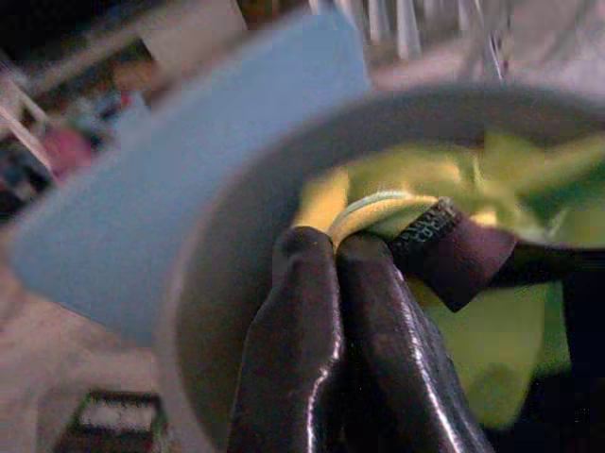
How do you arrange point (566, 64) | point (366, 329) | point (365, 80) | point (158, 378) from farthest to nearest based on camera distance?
1. point (566, 64)
2. point (365, 80)
3. point (158, 378)
4. point (366, 329)

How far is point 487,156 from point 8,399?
1.365 meters

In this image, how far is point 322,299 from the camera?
6.3 cm

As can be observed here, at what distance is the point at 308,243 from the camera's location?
0.258 ft

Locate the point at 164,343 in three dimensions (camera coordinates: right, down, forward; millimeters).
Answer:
(-90, 75, 242)

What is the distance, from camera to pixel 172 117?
315 mm

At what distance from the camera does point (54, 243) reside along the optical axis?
0.941 ft

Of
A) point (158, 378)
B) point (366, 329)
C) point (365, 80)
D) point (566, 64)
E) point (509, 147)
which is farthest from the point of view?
point (566, 64)

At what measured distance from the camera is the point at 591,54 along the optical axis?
3.855ft

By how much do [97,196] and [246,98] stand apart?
0.501 feet

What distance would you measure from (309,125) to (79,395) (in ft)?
3.376

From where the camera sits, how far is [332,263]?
0.242 ft

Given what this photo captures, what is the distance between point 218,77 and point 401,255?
0.291 metres

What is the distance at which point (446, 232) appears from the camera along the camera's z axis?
0.090 meters

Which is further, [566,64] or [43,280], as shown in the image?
[566,64]

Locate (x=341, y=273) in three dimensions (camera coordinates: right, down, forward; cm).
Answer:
(0.7, 0.9, 7.5)

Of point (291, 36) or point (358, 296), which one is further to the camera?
point (291, 36)

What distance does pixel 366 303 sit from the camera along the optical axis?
6.4 centimetres

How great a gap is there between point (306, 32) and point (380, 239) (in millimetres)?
335

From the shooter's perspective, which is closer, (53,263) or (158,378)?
(158,378)

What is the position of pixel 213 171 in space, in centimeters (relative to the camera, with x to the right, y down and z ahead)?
(-8.3, -5.1, 34.7)

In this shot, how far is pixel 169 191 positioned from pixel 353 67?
0.233 metres

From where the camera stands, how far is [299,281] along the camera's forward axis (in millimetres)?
66
